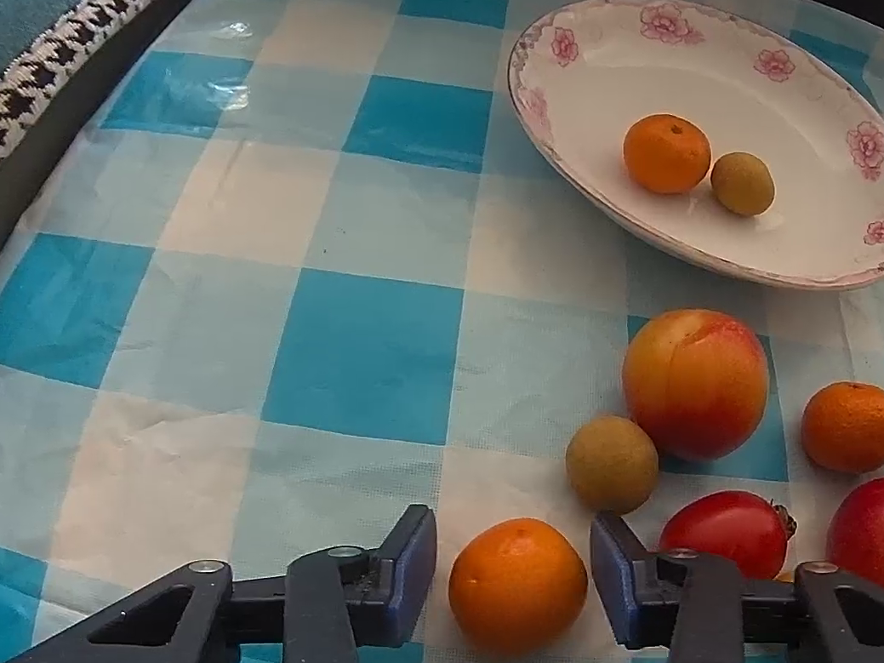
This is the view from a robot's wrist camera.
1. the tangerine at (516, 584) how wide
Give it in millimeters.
31 millimeters.
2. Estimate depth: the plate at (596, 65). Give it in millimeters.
269 millimeters.
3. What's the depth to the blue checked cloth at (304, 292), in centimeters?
20.3 centimeters.
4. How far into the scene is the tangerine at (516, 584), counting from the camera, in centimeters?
13.3 centimeters.
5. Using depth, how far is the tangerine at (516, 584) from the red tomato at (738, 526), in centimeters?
6.5 centimeters.
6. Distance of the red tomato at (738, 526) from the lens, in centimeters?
15.9 centimeters.
